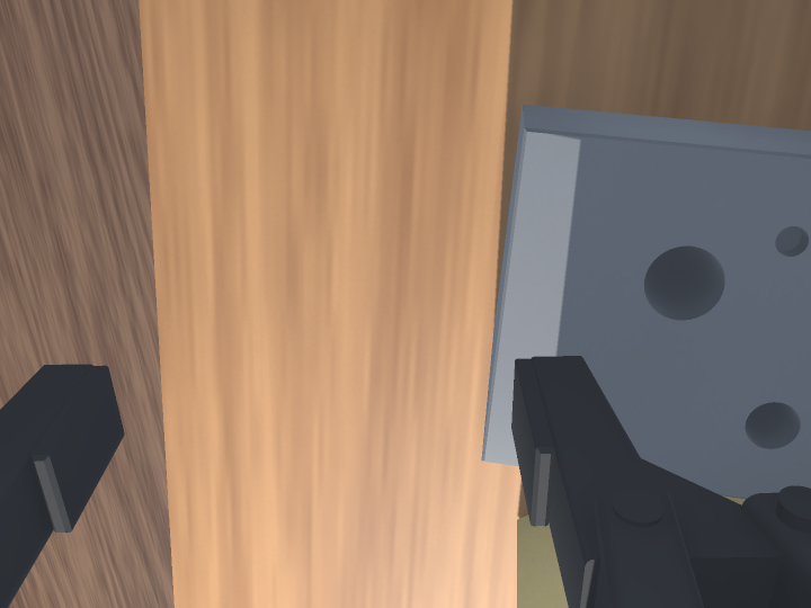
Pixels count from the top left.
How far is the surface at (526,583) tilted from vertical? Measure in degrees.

~0 deg

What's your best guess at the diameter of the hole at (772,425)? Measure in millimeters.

~9 millimeters

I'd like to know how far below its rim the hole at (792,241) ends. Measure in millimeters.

~3 millimeters

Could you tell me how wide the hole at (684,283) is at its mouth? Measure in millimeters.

~12 millimeters

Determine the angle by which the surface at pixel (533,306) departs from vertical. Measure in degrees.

~90 deg

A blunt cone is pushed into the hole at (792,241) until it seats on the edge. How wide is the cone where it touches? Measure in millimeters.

~5 millimeters

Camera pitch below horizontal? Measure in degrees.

~70 deg

